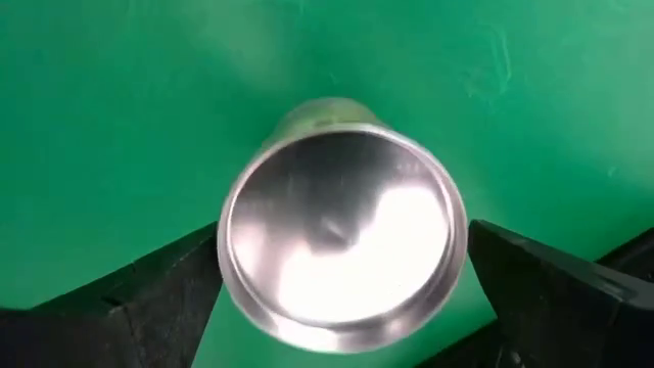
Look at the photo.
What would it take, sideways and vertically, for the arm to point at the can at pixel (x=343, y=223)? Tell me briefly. Just 5 millimeters to the left and 7 millimeters up.
